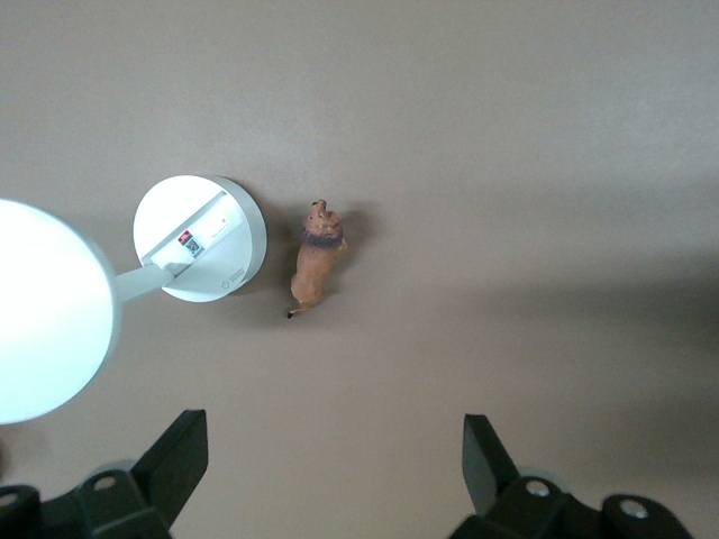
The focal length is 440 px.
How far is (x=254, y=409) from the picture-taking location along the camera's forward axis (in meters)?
0.469

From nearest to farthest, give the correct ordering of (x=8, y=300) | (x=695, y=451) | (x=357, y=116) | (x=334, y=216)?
(x=8, y=300) < (x=334, y=216) < (x=357, y=116) < (x=695, y=451)

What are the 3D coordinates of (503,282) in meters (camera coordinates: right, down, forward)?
(0.129, 0.007, 0.397)

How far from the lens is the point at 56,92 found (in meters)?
0.419

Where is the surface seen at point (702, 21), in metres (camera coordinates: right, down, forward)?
(0.258, -0.192, 0.329)

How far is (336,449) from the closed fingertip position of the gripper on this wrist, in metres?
0.326

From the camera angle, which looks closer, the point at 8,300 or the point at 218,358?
the point at 8,300

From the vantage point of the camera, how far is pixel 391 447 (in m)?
0.454

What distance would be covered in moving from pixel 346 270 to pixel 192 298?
147 mm

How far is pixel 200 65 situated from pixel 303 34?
100mm

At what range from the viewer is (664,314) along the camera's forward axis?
0.383 meters

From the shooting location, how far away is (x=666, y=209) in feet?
1.189

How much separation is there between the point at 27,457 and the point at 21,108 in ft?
1.355

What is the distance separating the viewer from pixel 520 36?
34.9cm

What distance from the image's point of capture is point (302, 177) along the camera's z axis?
1.321ft

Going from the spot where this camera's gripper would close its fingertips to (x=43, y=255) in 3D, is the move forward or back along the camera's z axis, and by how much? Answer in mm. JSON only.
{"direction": "forward", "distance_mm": 55}

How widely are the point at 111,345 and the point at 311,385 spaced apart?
0.246 m

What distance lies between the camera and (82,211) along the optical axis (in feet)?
1.457

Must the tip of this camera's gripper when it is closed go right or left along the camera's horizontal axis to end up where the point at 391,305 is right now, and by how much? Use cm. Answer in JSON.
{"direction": "right", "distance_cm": 3.8}

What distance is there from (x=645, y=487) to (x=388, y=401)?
264 millimetres

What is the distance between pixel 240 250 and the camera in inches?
15.42

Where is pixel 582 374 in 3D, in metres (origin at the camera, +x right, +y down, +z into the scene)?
(0.206, 0.094, 0.406)

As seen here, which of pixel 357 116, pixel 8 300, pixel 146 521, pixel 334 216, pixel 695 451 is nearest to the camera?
pixel 146 521

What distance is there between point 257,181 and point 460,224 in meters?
0.192

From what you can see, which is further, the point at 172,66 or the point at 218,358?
the point at 218,358

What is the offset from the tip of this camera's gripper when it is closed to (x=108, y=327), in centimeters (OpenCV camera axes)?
(-12.4, -3.4, 6.4)

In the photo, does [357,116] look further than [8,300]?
Yes
